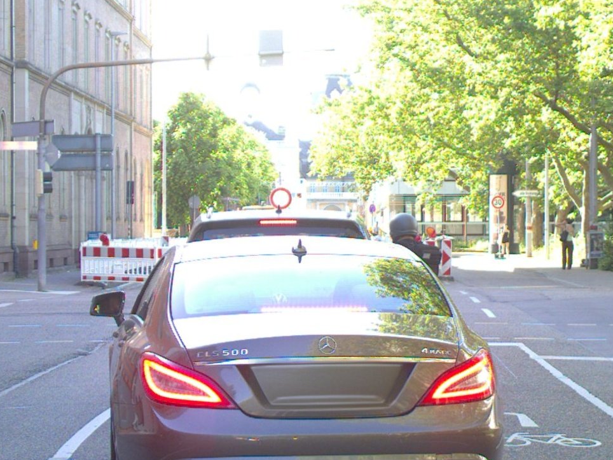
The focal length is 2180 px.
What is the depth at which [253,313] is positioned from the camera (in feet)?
32.9

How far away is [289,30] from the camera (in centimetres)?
5205

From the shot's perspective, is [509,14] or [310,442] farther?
[509,14]

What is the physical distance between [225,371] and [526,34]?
6171cm

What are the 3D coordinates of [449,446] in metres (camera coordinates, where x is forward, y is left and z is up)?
(9.63, -0.63, -0.95)

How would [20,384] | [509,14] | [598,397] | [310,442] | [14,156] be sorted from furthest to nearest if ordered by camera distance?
[509,14] > [14,156] > [20,384] > [598,397] > [310,442]

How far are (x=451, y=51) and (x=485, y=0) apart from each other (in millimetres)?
2277

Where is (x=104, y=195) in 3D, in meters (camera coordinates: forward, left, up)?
(73.98, 6.84, 1.17)

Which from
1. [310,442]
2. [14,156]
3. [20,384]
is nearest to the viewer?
[310,442]

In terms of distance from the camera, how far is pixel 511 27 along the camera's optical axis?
71198mm

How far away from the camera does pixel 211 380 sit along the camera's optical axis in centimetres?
977

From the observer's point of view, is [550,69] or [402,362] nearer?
[402,362]

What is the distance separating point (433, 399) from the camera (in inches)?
382

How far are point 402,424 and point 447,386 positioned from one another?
27 cm

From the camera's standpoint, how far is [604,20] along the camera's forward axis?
57.7 m

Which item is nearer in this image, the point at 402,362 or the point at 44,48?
the point at 402,362

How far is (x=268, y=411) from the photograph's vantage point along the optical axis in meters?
9.65

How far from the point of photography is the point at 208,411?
9.69 metres

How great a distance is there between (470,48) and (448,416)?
222 ft

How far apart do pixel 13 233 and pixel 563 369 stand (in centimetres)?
3644

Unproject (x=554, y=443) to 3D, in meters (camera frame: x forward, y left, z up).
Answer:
(14.97, -1.71, -1.46)

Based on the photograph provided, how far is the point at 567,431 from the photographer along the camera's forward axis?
15864mm

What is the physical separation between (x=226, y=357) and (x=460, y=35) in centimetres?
7084
